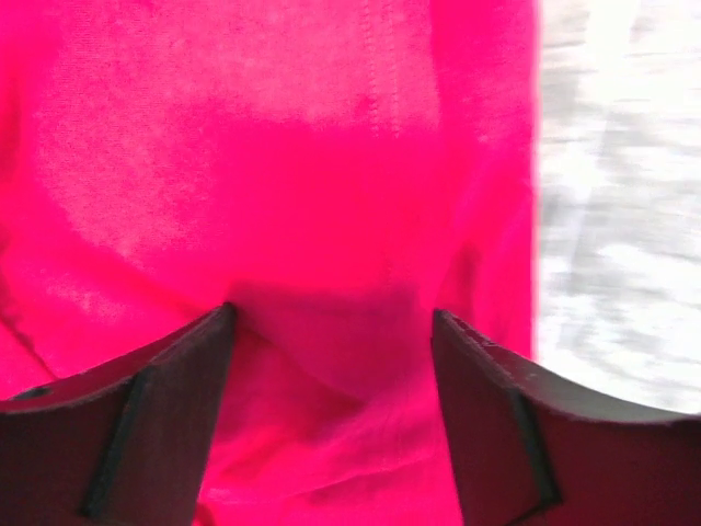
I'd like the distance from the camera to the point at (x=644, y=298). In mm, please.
Close to 177 mm.

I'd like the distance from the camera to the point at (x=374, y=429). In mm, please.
Close to 165 mm.

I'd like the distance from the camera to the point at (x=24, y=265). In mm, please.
Close to 139 mm.

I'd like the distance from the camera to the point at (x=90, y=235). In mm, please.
Close to 140 mm.

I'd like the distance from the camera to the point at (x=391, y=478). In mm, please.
Close to 173 mm.

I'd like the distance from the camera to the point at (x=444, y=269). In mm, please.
Close to 153 mm.

